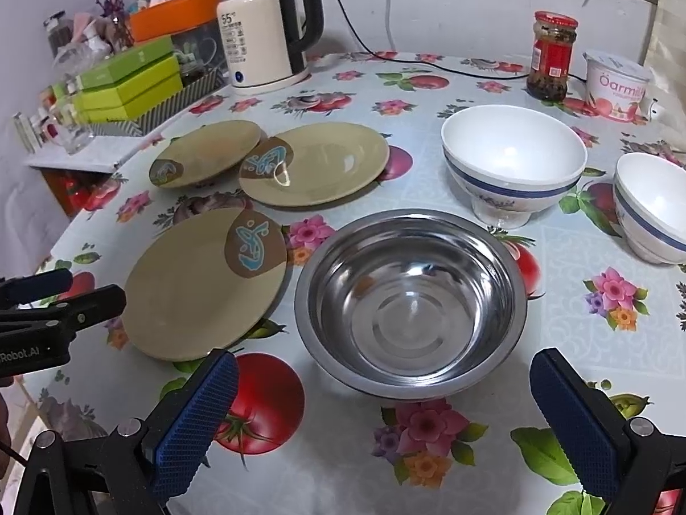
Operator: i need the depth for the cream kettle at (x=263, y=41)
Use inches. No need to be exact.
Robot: 19 in
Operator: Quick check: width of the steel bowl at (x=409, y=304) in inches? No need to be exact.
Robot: 5 in
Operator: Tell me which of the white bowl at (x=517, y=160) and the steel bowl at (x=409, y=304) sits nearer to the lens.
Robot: The steel bowl
